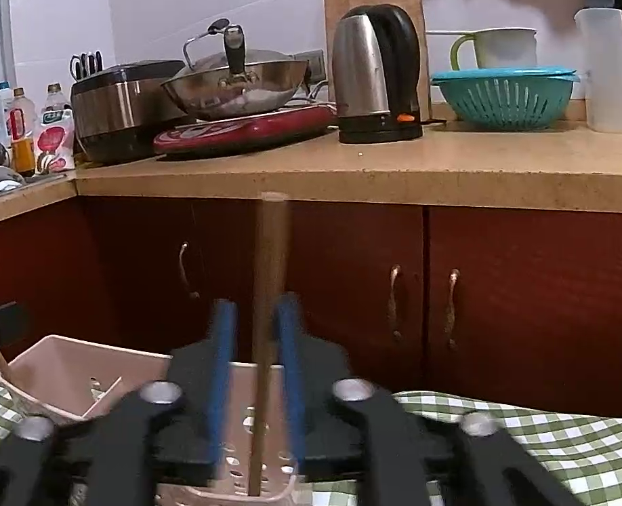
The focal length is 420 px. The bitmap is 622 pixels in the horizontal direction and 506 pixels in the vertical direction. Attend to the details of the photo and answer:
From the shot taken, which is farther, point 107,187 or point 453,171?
point 107,187

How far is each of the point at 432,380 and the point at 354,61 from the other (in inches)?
19.85

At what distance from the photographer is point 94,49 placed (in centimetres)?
130.3

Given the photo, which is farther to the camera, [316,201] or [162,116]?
[162,116]

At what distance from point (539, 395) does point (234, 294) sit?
480mm

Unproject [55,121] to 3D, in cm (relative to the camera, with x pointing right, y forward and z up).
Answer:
(-71.6, 97.2, 36.1)

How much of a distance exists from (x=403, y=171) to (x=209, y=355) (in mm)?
378

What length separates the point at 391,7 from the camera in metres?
0.550

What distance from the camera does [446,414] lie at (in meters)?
0.368

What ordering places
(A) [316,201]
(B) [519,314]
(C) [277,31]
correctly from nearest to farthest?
(B) [519,314], (A) [316,201], (C) [277,31]

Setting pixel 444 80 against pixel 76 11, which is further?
pixel 76 11

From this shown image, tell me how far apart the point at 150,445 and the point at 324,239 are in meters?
0.473

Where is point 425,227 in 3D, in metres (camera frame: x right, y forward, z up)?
(0.131, 0.465, 0.027)

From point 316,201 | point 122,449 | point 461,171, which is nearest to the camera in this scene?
point 122,449

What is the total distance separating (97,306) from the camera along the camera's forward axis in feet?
2.867

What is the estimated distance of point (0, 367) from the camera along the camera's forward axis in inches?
7.68

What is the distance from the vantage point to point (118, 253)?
0.798 m

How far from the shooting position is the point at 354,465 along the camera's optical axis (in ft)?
0.222

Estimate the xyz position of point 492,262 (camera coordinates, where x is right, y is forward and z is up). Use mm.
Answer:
(203, 433, -14)

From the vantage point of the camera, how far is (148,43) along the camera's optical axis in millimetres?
1280

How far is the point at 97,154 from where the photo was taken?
2.909ft

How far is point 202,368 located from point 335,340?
511 mm

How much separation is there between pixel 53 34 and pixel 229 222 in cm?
121.3
